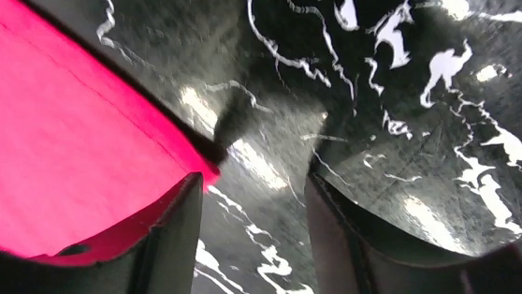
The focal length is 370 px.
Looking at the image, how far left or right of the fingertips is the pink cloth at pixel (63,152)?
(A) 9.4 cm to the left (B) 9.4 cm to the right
A

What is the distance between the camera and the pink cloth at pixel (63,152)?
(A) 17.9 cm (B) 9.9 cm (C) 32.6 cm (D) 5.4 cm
A

